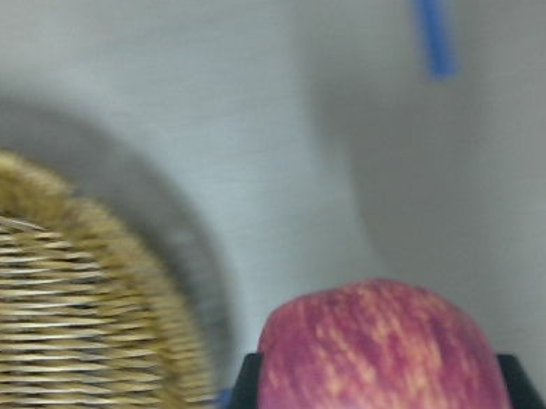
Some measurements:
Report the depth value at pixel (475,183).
28.2 cm
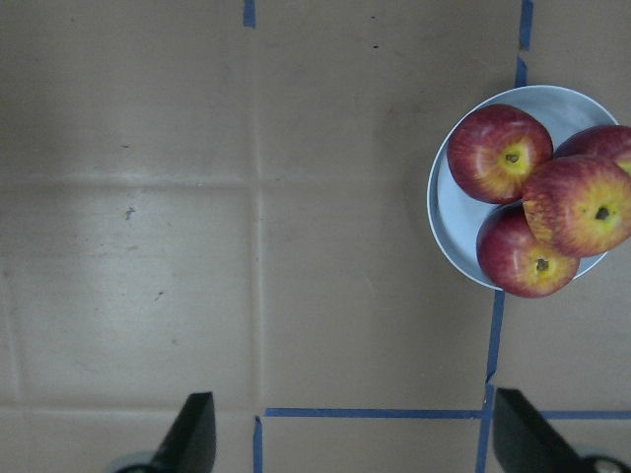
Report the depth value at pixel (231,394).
46.7 cm
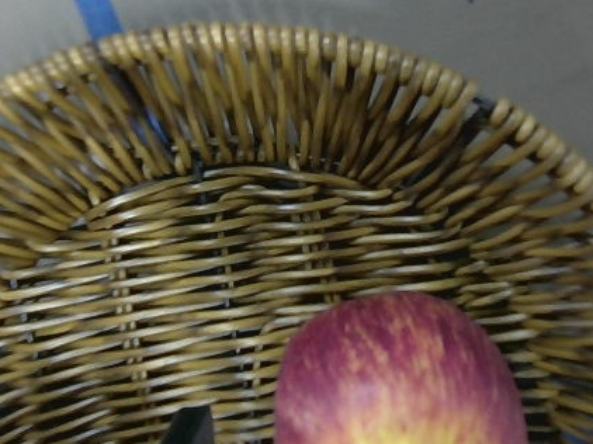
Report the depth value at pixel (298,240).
20.3 cm
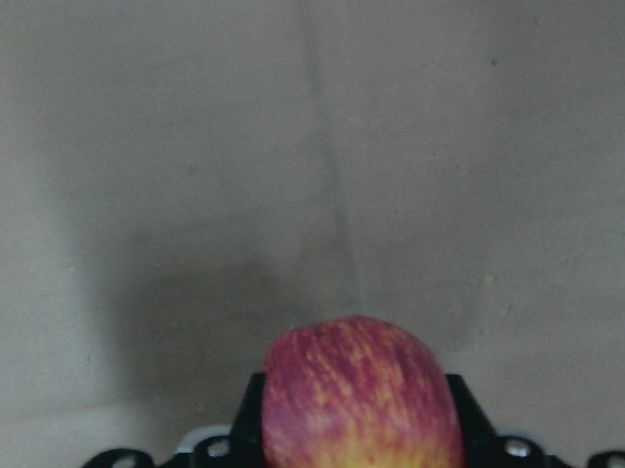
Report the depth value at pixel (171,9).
17.8 cm
